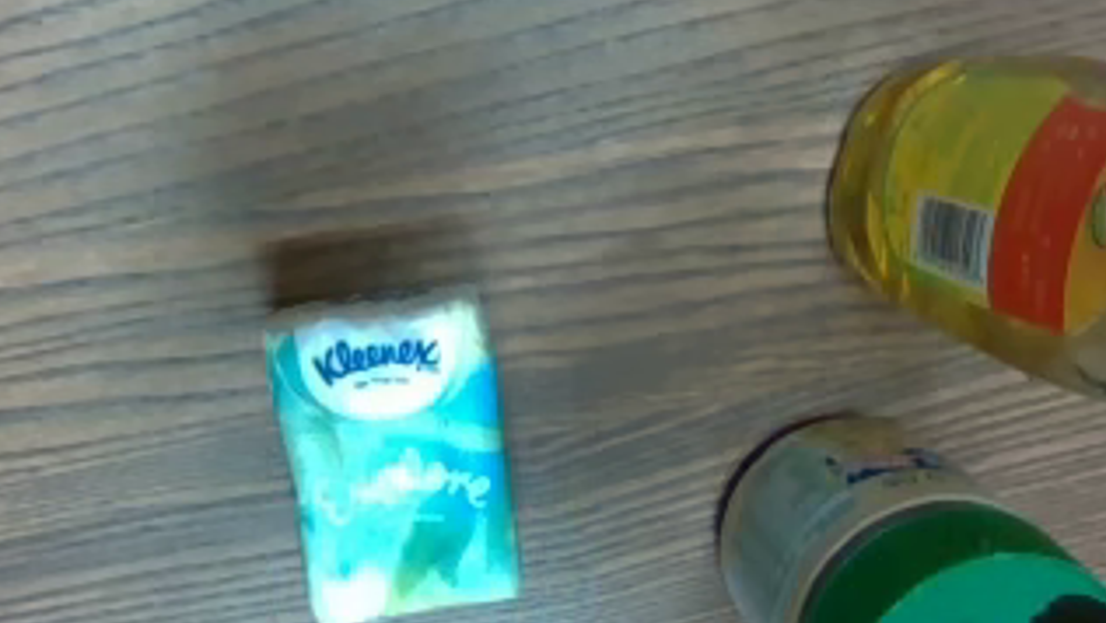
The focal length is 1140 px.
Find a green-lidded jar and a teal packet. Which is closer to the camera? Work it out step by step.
Green-lidded jar: at (890, 575), depth ~ 22.8 cm
Teal packet: at (386, 376), depth ~ 26.3 cm
Compare the depths: 22.8 < 26.3
Closer to the camera: green-lidded jar
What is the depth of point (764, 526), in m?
0.275
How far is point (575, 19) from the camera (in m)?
0.279
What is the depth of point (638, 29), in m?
0.281
